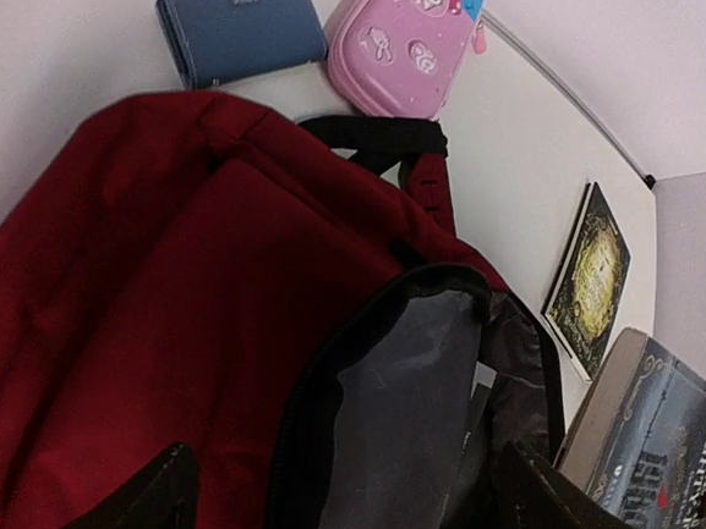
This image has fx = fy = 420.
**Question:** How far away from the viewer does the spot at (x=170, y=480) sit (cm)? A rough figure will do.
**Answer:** I'd estimate 7 cm.

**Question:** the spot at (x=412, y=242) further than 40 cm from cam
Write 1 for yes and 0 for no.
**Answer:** 0

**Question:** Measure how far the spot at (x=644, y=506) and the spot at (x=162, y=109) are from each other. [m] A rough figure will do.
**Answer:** I'd say 0.33 m.

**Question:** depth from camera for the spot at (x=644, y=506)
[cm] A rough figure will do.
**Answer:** Approximately 18 cm.

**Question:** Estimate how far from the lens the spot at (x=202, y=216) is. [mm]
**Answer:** About 165 mm from the camera.

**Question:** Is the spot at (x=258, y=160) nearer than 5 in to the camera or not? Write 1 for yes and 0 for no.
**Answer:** 0

